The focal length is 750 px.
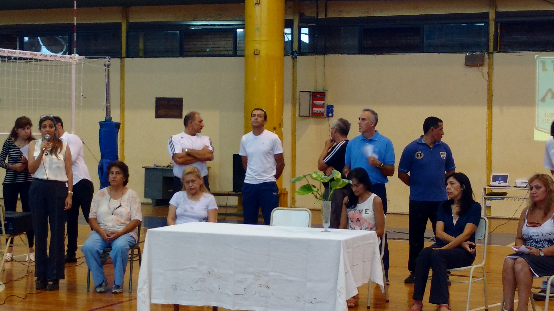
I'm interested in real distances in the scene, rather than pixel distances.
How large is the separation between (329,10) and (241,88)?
2.03 m

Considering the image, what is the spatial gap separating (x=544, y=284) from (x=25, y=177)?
5113mm

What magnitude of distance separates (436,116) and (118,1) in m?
5.82

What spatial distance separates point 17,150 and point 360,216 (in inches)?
142

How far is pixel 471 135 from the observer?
39.9ft

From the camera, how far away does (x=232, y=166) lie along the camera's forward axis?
13120 millimetres

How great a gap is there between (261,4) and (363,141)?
18.3 ft

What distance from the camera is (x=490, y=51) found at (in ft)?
39.5

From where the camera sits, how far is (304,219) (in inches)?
231

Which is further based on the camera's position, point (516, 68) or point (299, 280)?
point (516, 68)

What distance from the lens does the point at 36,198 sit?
20.8ft

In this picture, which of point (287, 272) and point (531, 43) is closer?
point (287, 272)

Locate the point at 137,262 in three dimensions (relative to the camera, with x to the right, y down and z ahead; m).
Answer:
(-1.50, 1.15, 7.99)

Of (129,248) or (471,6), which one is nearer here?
(129,248)

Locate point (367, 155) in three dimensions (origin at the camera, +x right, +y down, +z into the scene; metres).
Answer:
(0.80, 0.00, 6.63)

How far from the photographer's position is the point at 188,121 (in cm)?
726

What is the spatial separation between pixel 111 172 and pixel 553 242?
359 cm

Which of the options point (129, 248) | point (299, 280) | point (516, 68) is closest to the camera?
point (299, 280)

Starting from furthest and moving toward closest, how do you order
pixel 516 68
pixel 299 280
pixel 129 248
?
1. pixel 516 68
2. pixel 129 248
3. pixel 299 280

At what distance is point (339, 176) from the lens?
5.58 meters

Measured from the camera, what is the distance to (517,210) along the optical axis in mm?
12040

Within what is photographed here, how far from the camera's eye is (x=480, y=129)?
12.1 meters

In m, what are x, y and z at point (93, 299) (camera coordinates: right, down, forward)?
(-1.50, 1.18, 6.06)
